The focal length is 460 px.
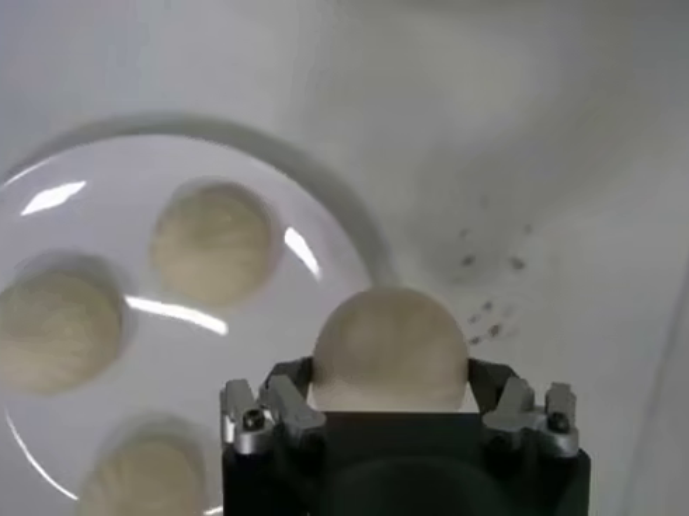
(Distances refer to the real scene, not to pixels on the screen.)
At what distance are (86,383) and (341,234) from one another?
22.5 centimetres

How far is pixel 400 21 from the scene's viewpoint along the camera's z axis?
1.229ft

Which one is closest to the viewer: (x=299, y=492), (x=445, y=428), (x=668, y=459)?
(x=299, y=492)

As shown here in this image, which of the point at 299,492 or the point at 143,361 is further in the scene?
the point at 143,361

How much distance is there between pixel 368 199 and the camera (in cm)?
37.5

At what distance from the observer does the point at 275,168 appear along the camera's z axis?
1.177 feet

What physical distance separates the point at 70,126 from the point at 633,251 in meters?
0.475

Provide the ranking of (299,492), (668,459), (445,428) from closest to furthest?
(299,492)
(445,428)
(668,459)

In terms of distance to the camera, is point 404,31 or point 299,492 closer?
point 299,492

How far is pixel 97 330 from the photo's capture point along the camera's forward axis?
35.7cm

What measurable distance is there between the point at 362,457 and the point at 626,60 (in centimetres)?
42.0

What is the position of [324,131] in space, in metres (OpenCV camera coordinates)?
(-0.015, -0.102, 0.372)

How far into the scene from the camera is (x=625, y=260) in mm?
394

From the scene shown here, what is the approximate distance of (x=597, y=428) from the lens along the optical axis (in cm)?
39.4

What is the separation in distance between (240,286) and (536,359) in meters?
0.258

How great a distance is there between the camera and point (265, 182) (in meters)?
0.349

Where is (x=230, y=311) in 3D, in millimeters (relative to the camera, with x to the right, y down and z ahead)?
(-88, 42, 365)

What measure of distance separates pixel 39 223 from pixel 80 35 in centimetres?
14.5

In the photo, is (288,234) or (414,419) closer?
(414,419)

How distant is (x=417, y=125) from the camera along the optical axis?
0.377 metres

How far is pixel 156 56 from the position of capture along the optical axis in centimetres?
36.0

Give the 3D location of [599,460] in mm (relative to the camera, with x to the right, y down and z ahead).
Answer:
(227, 180, 393)

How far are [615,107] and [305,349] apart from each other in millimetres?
340
